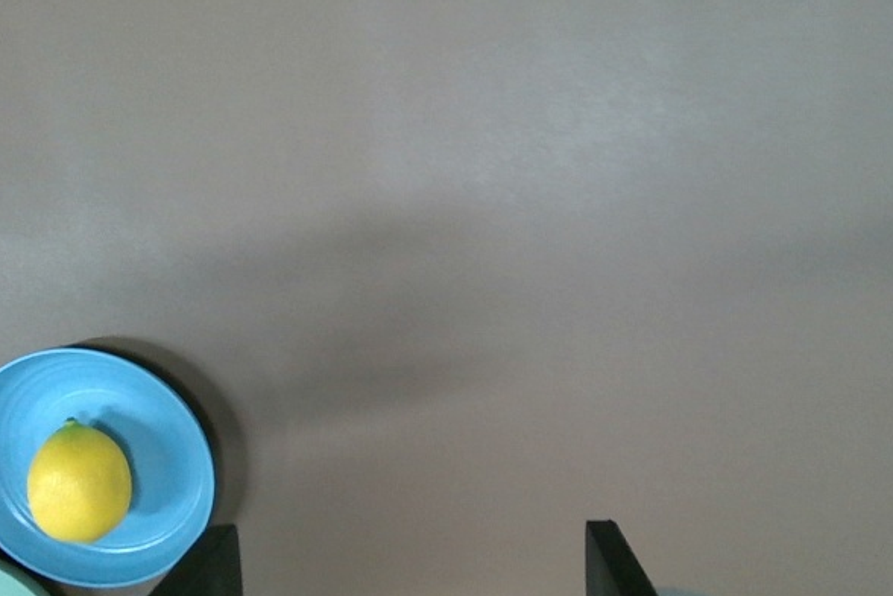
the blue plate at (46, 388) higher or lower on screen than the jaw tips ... higher
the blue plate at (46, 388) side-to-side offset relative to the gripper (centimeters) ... left 30.0
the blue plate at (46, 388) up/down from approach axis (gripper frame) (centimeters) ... down 2.9
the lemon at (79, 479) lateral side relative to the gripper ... left
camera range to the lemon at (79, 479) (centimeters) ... 41.1
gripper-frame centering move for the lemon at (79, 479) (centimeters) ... left 25.1, down 8.4
